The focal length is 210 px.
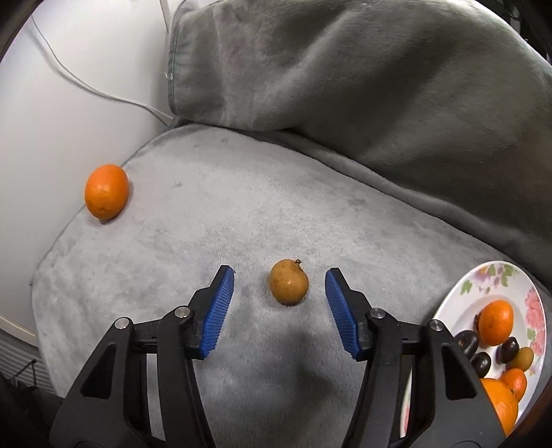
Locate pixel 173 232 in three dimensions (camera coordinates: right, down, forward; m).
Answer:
(-0.099, 0.014, 0.187)

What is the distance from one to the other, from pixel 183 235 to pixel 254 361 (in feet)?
0.41

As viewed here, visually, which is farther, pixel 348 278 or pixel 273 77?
pixel 273 77

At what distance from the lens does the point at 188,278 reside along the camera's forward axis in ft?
0.52

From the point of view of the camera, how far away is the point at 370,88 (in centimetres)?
13.6

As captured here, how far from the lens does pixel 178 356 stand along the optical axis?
0.05 metres

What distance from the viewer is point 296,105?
18.4 centimetres

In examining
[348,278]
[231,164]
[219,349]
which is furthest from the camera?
[231,164]

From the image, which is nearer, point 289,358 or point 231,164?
point 289,358

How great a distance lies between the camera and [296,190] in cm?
20.0

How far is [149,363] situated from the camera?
11.3 centimetres

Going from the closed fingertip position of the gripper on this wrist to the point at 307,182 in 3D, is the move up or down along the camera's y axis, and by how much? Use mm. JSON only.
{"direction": "up", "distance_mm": 71}

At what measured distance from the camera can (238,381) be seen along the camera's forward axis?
10.8cm

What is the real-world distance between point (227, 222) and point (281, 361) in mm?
123

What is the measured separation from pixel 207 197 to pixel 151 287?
0.10 meters

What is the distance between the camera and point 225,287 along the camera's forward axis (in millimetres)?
104

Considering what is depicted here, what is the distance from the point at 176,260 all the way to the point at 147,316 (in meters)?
0.06

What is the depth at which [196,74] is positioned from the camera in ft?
0.75

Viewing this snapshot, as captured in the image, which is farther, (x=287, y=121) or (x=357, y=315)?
(x=287, y=121)

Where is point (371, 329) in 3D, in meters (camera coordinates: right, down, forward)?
(0.036, 0.044, 0.069)

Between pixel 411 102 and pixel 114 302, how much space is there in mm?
314

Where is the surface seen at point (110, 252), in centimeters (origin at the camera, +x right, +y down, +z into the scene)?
(-18.3, 3.8, 17.9)

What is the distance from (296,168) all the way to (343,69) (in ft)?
0.37

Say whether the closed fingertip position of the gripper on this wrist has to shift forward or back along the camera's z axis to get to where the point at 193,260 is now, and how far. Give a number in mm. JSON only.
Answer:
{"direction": "forward", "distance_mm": 38}

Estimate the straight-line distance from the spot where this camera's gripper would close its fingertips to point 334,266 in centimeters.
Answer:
4.7

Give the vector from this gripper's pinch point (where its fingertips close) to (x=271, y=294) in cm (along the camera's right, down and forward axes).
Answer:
(-0.5, 1.8, 1.6)

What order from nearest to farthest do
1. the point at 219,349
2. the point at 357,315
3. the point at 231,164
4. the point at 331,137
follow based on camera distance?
the point at 357,315
the point at 219,349
the point at 331,137
the point at 231,164
